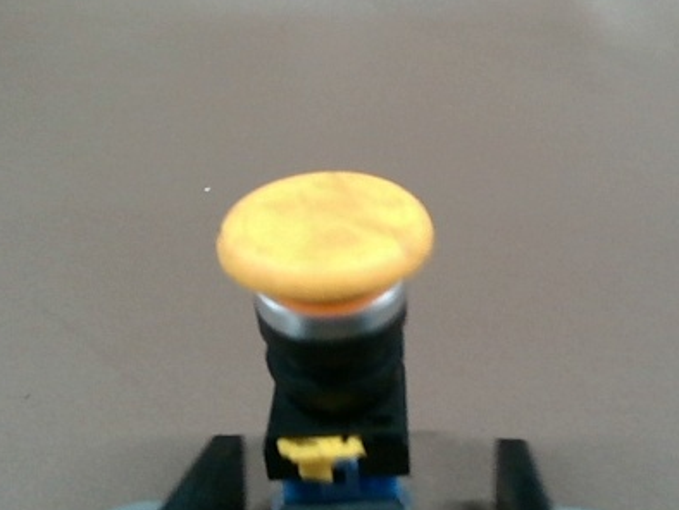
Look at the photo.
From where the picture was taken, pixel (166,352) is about two hundred four millimetres away.
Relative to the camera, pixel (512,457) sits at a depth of one hundred forty-nine millimetres.
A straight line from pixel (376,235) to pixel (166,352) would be one hundred nineteen millimetres long.
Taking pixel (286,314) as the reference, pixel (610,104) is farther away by two hundred one millimetres.
